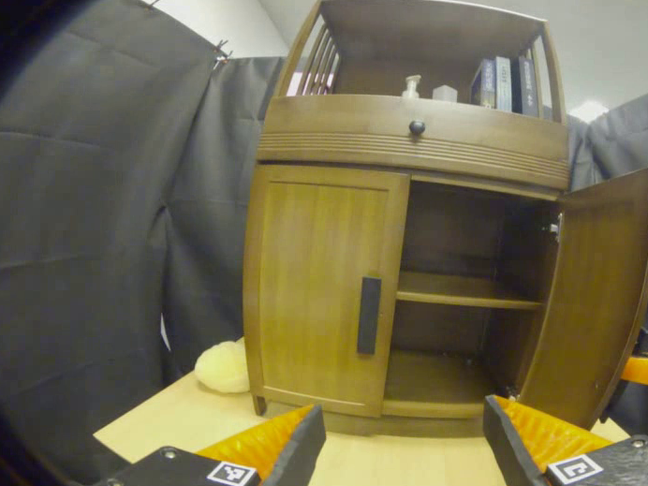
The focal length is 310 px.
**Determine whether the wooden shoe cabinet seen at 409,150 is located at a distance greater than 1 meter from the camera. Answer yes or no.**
no

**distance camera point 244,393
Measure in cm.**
About 72.2 centimeters from the camera.

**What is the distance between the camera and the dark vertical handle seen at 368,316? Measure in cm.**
Roughly 48.2 centimeters from the viewpoint.

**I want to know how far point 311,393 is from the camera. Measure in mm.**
Roughly 560 millimeters.

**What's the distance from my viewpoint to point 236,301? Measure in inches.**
Maybe 47.2 inches.

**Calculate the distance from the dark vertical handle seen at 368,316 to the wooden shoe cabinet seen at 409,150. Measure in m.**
It comes to 0.334 meters.

